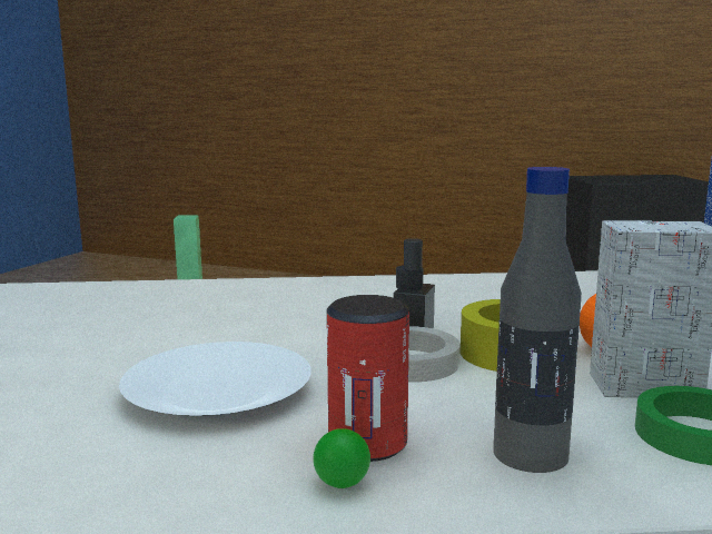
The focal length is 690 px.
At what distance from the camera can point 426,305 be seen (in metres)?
0.82

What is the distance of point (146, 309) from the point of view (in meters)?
0.95

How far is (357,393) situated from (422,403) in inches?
5.53

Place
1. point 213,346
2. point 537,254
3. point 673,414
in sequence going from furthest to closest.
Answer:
point 213,346, point 673,414, point 537,254

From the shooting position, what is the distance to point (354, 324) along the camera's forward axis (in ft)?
1.72

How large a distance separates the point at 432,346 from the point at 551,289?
29.4 cm

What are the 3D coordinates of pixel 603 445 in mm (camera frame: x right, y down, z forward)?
(206, 149, 578)

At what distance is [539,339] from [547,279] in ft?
0.15

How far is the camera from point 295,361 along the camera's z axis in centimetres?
72.2

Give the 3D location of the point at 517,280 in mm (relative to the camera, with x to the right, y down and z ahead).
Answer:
(120, 10, 516)

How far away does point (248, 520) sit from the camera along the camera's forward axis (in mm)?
478

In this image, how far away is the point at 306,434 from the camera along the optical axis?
0.60m

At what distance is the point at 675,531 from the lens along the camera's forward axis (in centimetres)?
46.7

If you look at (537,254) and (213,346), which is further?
(213,346)

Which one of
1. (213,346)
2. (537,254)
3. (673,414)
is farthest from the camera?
(213,346)

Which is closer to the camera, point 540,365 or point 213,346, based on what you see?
point 540,365

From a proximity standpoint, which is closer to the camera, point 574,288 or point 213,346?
point 574,288

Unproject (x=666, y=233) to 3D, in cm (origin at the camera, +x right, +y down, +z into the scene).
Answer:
(28.2, -3.1, 62.8)

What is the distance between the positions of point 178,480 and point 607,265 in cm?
43.3

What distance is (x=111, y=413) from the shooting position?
2.102ft

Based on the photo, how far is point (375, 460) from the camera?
1.810ft

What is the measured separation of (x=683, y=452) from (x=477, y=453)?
16.3cm

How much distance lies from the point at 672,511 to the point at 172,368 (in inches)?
18.83
